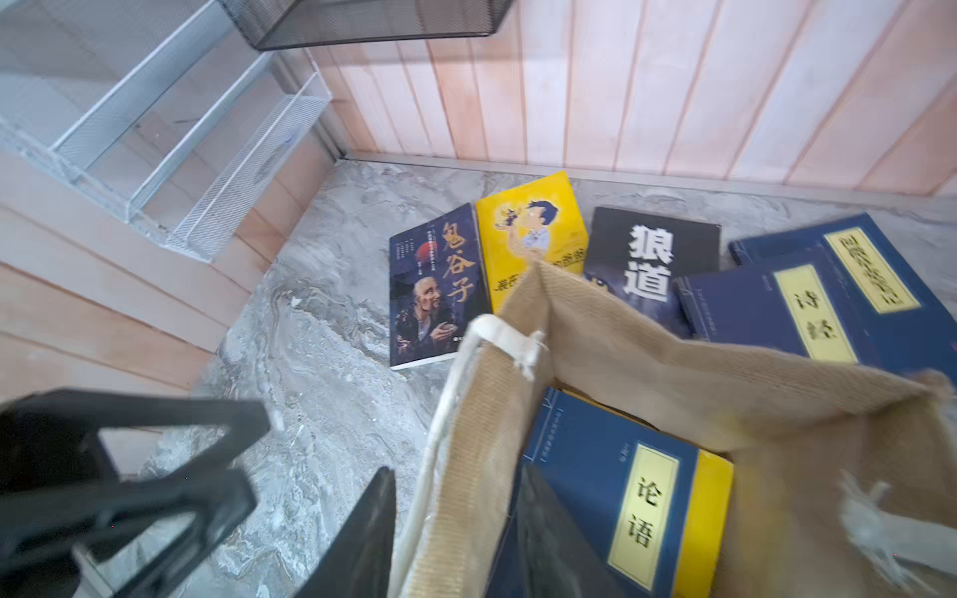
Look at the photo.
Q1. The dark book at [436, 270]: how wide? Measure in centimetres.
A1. 14.8

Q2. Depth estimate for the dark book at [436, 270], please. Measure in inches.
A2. 19.5

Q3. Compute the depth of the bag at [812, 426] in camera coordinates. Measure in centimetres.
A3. 19.8

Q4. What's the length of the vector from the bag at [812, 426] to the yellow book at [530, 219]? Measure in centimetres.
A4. 36.0

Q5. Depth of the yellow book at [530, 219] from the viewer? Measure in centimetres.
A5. 49.3

